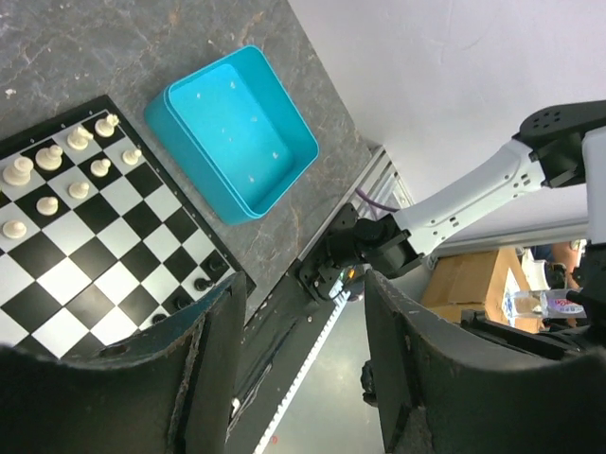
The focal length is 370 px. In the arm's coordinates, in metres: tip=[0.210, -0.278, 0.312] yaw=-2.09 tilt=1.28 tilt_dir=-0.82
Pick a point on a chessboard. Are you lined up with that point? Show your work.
Chessboard: pixel (123, 253)
Spot straight below the gripper: (91, 310)
Offset right in the image ≈ 0.022 m
Offset up in the image ≈ 0.059 m
Image right, in the arm's axes = (cos(yaw), sin(yaw)) = (cos(-2.09), sin(-2.09)) = (-0.496, -0.868)
Image up, in the arm's axes = (-sin(yaw), cos(yaw)) = (0.868, -0.496)
Move = offset right × image right + offset up × image up = 0.022 × (-0.496, -0.868) + 0.059 × (0.868, -0.496) = (0.040, -0.048) m
Target = tip + move = (0.210, -0.278) + (0.040, -0.048) = (0.250, -0.326) m
Length of the move = √(0.040² + (-0.048)²) = 0.062 m
Lined up (within 0.02 m)? 0.062 ≥ 0.02, so no
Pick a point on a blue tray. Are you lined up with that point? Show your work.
Blue tray: pixel (228, 120)
Spot straight below the gripper: (91, 310)
Offset right in the image ≈ 0.139 m
Offset up in the image ≈ 0.268 m
Image right, in the arm's axes = (cos(yaw), sin(yaw)) = (cos(-2.09), sin(-2.09)) = (-0.496, -0.868)
Image up, in the arm's axes = (-sin(yaw), cos(yaw)) = (0.868, -0.496)
Move = offset right × image right + offset up × image up = 0.139 × (-0.496, -0.868) + 0.268 × (0.868, -0.496) = (0.164, -0.254) m
Target = tip + move = (0.210, -0.278) + (0.164, -0.254) = (0.374, -0.532) m
Length of the move = √(0.164² + (-0.254)²) = 0.302 m
Lined up (within 0.02 m)? 0.302 ≥ 0.02, so no
